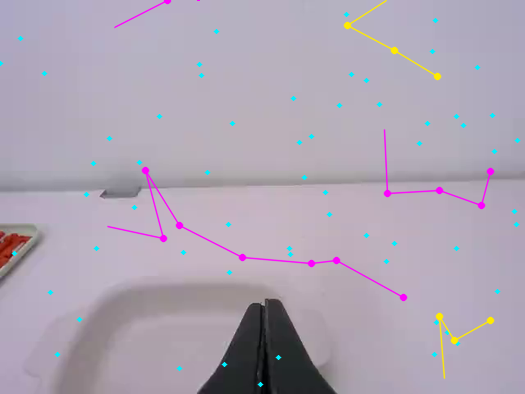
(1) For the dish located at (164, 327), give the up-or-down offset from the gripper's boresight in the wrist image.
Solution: down by 18.0 centimeters
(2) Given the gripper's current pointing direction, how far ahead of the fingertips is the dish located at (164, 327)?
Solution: 16.1 centimeters
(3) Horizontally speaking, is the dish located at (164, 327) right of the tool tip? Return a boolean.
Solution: false
